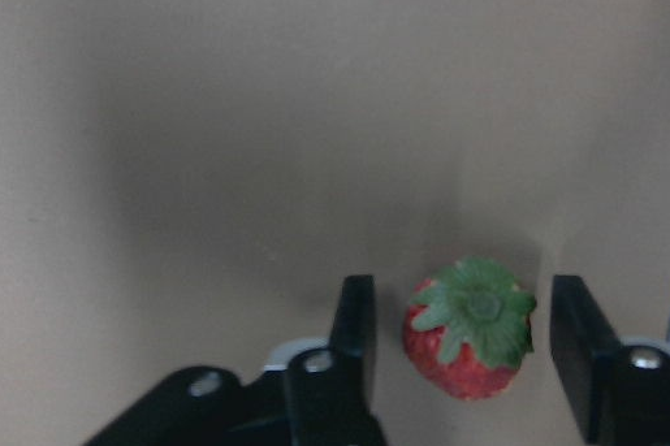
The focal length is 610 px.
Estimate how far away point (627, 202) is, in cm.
15.0
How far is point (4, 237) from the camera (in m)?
0.160
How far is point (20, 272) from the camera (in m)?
0.164
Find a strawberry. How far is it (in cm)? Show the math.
Pixel: (466, 320)
Edges: (432, 380), (507, 272)
Size in pixels = √((507 - 432)² + (380 - 272)²) = 131 px
Physical size ≈ 3.1 cm
Distance from the camera = focal length · physical size / size in pixels = 610 · 3.1 / 131 = 14.4 cm
